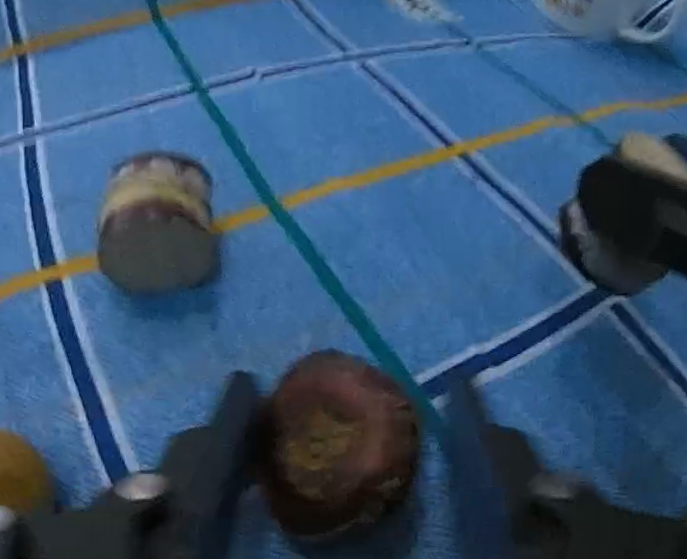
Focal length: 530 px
| nearer item, the blue-checked counter at (453, 183) vs point (458, 355) | point (458, 355) |
| more distant: point (114, 132) or point (103, 235) | point (114, 132) |
| point (228, 468) camera distance (cm) | 8.6 |
| estimated 3D distance, the blue-checked counter at (453, 183) to point (103, 235) (cm) | 12.1 |
| point (369, 43) distance to camera (cm) | 24.9 |
| point (325, 556) z distance from camera (cm) | 10.8 |
| camera range to point (546, 219) (cm) | 17.7 |
